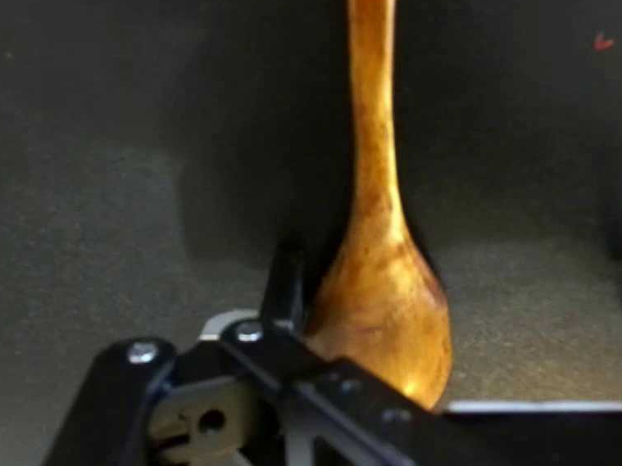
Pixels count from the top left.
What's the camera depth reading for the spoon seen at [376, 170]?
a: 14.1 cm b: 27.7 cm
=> a: 14.1 cm
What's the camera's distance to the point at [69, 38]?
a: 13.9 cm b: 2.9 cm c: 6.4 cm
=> a: 13.9 cm
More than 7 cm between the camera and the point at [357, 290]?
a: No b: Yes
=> b: Yes
